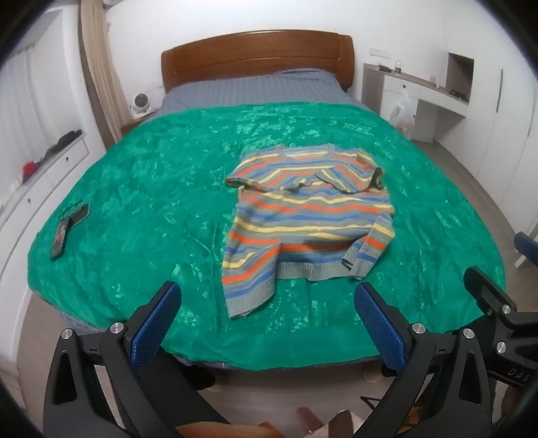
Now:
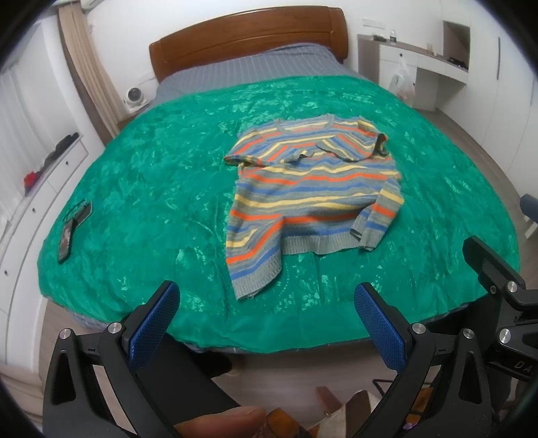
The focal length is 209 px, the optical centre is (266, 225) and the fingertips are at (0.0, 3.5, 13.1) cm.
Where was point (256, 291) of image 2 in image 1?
[248, 311]
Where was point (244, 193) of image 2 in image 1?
[244, 217]
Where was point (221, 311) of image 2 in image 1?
[213, 327]
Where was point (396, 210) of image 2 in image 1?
[387, 243]
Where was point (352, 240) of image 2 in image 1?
[343, 269]
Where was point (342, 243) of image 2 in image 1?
[334, 272]
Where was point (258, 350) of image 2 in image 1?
[247, 367]
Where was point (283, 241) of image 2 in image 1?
[278, 265]
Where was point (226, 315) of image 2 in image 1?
[218, 331]
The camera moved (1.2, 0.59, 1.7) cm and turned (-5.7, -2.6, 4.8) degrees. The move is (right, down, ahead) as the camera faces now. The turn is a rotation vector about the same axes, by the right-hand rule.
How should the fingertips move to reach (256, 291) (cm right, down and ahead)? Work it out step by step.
Same point in image 1: (248, 311)
Lens distortion: small
With the camera's turn undone = (248, 311) rotated by (5.7, 2.6, -4.8) degrees = (264, 288)
Shift in x = 264 - 256 = 8 px, too small to triangulate
Depth ~ 29.4 cm
Right of the camera ~ -1.6 cm
Down from the camera ~ 9.6 cm
Offset = (right, down, depth) - fingertips = (-1.6, 9.6, 29.4) - (0.0, 3.5, 13.1) = (-1.6, 6.1, 16.3) cm
Between the fingers? no
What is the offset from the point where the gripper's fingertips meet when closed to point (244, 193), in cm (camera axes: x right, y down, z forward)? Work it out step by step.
Same point in image 1: (244, 217)
Lens distortion: small
With the camera's turn undone = (244, 217) rotated by (5.7, 2.6, -4.8) degrees = (252, 198)
Shift in x = 252 - 244 = 8 px, too small to triangulate
Depth ~ 38.0 cm
Right of the camera = (x - centre x) * depth / focal length = (244 - 266) * 38.0 / 209 = -4.0 cm
Down from the camera = (y - centre y) * depth / focal length = (193 - 225) * 38.0 / 209 = -5.8 cm
Offset = (right, down, depth) - fingertips = (-4.0, -5.8, 38.0) - (0.0, 3.5, 13.1) = (-4.0, -9.3, 24.9) cm
Between the fingers? no
